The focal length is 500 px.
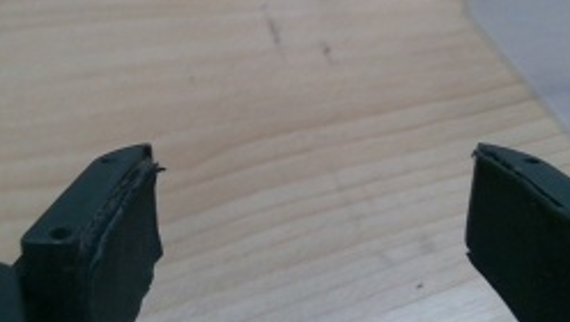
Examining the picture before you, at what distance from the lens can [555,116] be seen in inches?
8.37

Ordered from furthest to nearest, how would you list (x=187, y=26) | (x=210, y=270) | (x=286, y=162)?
(x=187, y=26) > (x=286, y=162) > (x=210, y=270)

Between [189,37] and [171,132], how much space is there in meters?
0.058

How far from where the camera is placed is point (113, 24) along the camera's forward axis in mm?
225

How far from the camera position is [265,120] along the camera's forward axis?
0.650 ft

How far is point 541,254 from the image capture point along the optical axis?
0.083 meters

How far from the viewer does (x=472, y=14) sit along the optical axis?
242mm

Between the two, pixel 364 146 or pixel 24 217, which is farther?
pixel 364 146

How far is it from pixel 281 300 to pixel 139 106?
0.095m

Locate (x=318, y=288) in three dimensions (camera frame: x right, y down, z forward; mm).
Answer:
(10, 40, 157)

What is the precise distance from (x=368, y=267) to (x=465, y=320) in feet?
0.107

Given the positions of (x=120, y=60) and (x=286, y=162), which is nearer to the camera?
(x=286, y=162)

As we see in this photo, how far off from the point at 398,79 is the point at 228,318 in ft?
0.428

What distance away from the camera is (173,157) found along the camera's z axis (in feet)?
0.594

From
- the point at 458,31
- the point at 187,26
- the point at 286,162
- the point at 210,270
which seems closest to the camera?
the point at 210,270

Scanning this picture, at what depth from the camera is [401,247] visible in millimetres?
170

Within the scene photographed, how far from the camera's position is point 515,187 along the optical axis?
0.291 feet

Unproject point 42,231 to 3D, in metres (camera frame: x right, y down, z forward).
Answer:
(-0.034, 0.010, 0.068)

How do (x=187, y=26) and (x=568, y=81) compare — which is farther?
(x=187, y=26)

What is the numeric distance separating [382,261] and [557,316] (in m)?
0.087

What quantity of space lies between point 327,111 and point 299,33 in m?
0.052

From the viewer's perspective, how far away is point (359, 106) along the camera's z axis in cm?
20.9

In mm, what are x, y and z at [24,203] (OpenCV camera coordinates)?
(-87, 14, 162)
